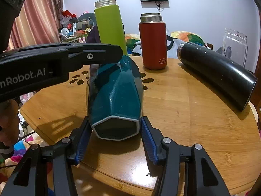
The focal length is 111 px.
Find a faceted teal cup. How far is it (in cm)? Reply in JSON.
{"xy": [117, 94], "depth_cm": 9.3}
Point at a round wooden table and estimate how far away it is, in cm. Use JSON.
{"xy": [189, 112], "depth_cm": 12.4}
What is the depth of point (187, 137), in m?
0.097
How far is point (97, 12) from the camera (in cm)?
20.8
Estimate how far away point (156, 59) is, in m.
0.219
